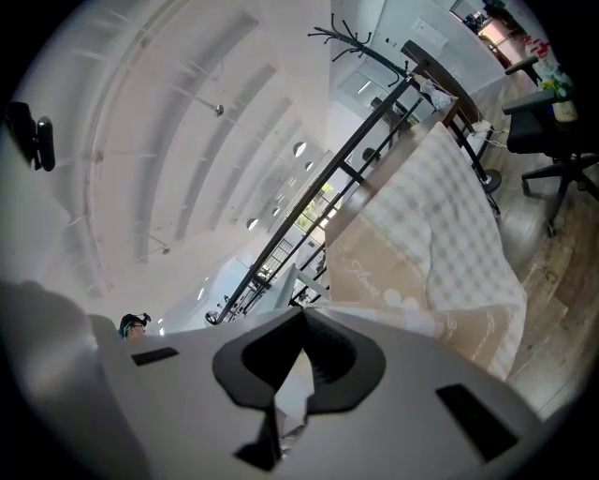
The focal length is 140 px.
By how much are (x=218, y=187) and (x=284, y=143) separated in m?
3.078

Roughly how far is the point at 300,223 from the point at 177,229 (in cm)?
565.8

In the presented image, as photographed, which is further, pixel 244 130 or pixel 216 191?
pixel 216 191

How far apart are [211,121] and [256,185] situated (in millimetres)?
3319

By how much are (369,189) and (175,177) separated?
3.798 metres

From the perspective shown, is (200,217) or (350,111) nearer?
(350,111)

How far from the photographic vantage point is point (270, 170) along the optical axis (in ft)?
18.174

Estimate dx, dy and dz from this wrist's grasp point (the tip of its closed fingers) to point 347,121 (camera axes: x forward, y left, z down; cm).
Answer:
(298.7, -125.6, -322.6)

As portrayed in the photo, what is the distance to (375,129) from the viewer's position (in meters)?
1.949

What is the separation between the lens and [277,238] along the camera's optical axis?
124.2 cm

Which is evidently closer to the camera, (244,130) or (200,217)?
(244,130)

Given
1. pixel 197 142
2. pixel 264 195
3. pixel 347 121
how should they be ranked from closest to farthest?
1. pixel 197 142
2. pixel 347 121
3. pixel 264 195

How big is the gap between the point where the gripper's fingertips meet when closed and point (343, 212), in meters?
0.847

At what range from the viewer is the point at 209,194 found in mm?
3738

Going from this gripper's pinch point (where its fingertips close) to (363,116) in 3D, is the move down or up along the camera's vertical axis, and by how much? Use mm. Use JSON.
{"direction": "up", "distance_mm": 2996}

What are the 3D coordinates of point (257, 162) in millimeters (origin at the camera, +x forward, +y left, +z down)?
(4592, 1565, -2711)

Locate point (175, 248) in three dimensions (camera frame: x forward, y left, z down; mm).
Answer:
(3515, 3896, 322)

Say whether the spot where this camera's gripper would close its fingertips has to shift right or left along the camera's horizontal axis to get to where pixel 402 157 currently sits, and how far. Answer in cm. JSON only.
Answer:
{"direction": "right", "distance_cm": 48.9}

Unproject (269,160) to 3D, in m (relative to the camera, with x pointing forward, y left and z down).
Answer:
(5.012, 1.260, -3.010)

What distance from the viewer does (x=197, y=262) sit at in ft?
15.418

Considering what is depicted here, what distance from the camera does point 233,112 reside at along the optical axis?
2473 millimetres

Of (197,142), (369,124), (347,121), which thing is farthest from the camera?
(347,121)

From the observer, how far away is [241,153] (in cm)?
371.6

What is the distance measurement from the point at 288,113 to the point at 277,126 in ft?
1.979

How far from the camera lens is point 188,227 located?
12.398 ft

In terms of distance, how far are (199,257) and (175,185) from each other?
304.9 centimetres

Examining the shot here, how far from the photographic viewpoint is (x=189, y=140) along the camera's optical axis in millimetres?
2104
